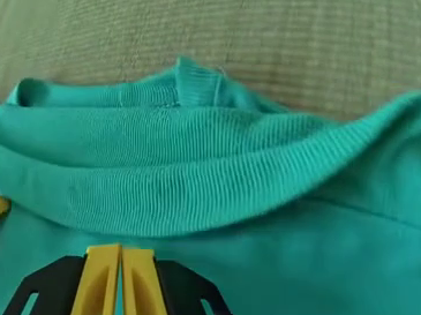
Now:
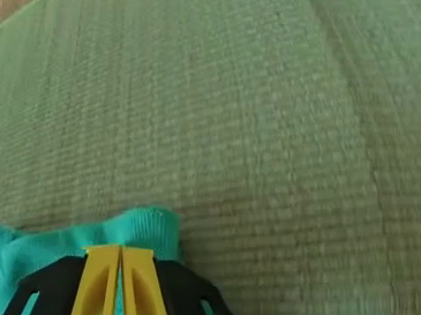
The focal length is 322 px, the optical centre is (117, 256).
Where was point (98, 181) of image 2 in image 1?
[347, 53]
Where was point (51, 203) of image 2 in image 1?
[268, 59]
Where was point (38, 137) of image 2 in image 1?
out of view
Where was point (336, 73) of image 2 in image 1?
out of view
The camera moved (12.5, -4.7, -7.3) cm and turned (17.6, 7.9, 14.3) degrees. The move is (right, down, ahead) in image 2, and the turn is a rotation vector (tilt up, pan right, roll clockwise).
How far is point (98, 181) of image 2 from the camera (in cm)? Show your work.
In image 1: (347, 53)
Lens distortion: too large to triangulate
Depth by eye ~ 30.8 cm
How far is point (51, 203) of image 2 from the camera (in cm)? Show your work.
In image 1: (268, 59)
Lens distortion: too large to triangulate
Depth by eye ~ 34.0 cm
